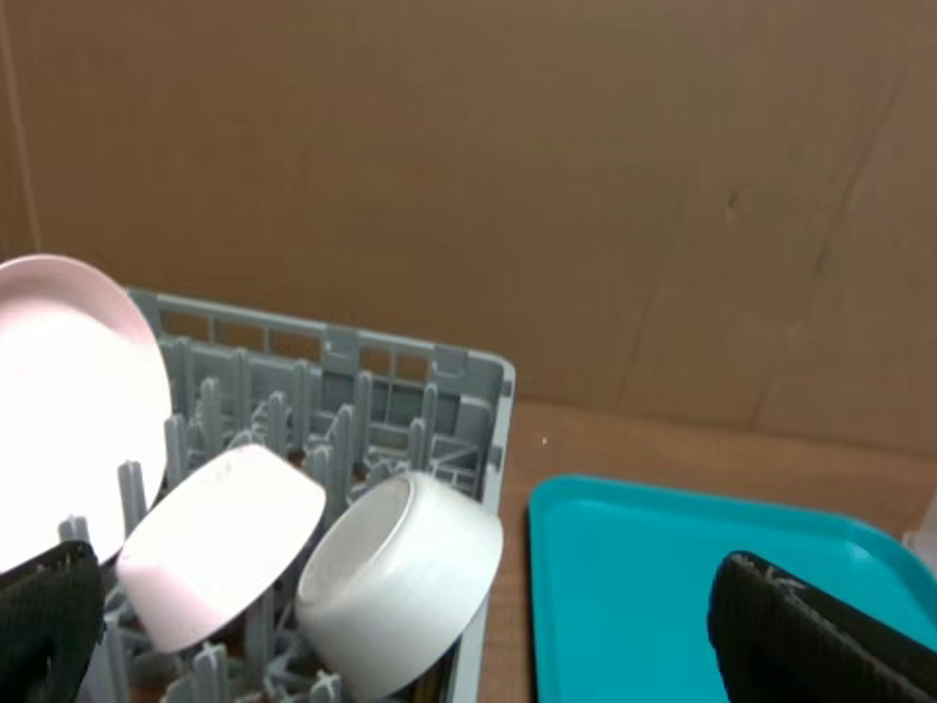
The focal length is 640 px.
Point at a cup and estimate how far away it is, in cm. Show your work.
Pixel: (397, 578)
Edge pixels: (320, 657), (475, 502)
Size in the image = sqrt((475 - 320)^2 + (657 - 502)^2) = 219 px
Physical size ≈ 10.3 cm
Distance from the camera = focal length * physical size / size in the image = 640 * 10.3 / 219 = 30.1 cm
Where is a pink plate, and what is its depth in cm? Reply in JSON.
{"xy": [38, 389], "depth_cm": 37.3}
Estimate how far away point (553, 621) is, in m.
0.41
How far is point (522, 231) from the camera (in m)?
0.60
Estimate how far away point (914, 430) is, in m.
0.65
